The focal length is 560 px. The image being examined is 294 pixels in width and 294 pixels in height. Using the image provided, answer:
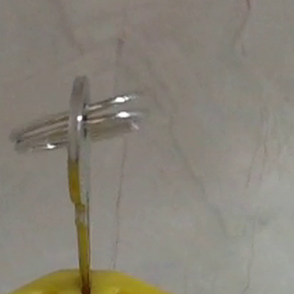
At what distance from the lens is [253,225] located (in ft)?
0.713

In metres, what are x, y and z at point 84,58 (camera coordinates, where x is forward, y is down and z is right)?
(0.226, -0.037, -0.026)

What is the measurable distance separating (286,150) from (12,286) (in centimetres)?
11.9

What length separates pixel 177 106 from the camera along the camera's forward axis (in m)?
0.222

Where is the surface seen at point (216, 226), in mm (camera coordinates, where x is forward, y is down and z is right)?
(218, 30, 26)

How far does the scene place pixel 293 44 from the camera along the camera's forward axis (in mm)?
222

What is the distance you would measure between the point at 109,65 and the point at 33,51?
3.3 cm

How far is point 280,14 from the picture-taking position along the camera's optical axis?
223mm

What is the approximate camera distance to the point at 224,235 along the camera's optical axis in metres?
0.218

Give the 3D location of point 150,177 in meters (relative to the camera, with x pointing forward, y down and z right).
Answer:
(0.221, 0.011, 0.001)

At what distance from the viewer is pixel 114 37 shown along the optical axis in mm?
226

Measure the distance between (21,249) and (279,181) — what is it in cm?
10.3

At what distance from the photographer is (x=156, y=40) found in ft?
0.738

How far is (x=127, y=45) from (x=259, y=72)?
0.053m

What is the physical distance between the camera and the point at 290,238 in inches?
8.52

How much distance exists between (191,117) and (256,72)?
3.1cm

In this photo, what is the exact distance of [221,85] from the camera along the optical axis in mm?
222

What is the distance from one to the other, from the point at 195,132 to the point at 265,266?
2.19 inches
